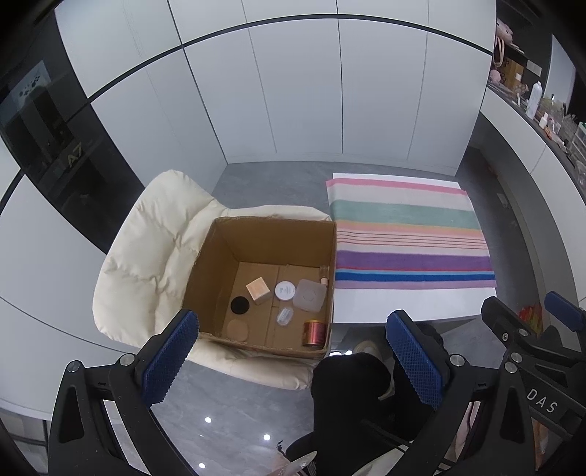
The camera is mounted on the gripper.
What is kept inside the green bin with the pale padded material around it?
The bin is brown rather than green, and it holds several small items, including a pale block, a dark disc and a reddish cylinder.

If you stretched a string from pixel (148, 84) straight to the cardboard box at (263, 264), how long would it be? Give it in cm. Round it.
about 105 centimetres

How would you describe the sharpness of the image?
Generally sharp and clear.

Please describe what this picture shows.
A robotic gripper with blue pads is positioned above an open brown bin of small objects, beside a striped multicoloured surface and in front of white panels, with a person's dark-clothed legs partly visible below.

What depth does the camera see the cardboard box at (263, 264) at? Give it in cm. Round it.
about 69 centimetres

